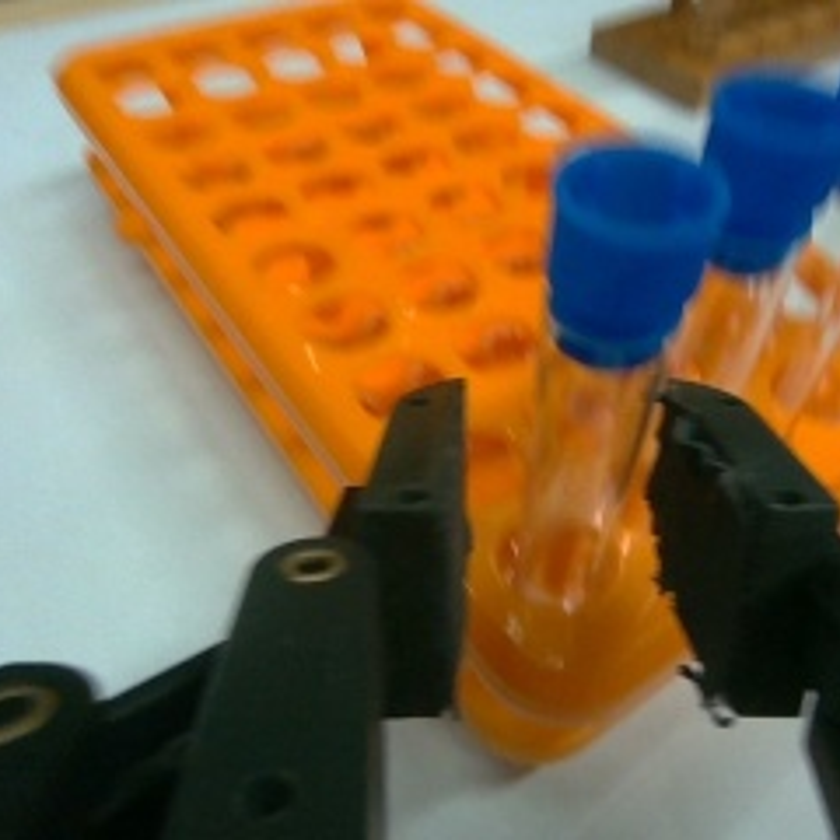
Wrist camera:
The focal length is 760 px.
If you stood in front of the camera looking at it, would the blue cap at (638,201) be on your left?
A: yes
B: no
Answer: A
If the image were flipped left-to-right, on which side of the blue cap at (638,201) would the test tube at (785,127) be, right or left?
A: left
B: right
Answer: A
